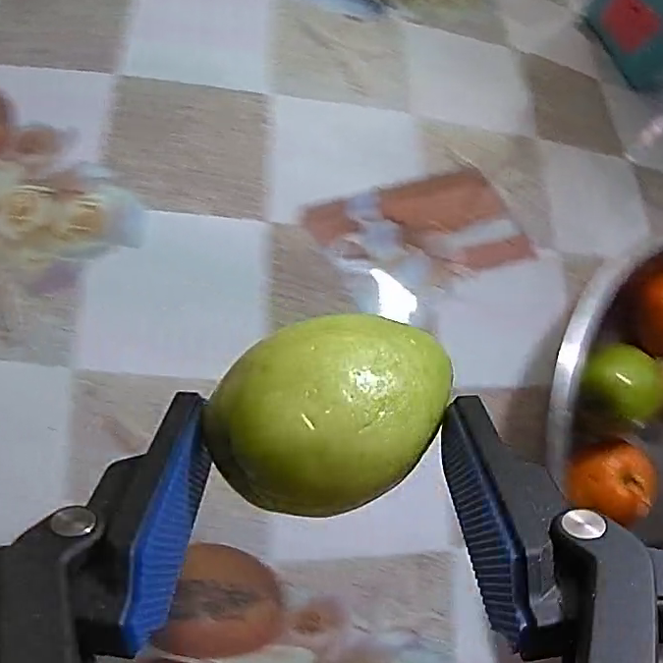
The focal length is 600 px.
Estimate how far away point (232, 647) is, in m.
0.17
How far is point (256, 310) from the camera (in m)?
0.22
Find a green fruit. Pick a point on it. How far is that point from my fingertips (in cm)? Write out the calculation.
Where the fingertips would meet: pixel (319, 405), depth ≈ 13.1 cm
Green fruit: pixel (328, 410), depth ≈ 10.2 cm
Ahead = object depth − fingertip depth = 10.2 − 13.1 = -2.9 cm
Right of the fingertips ≈ 0.2 cm
Down from the fingertips ≈ -0.7 cm
Straight-line distance = √(ahead² + right² + down²) = √((-2.9)² + 0.2² + (-0.7)²) = 3.0 cm
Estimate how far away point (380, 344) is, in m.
0.12
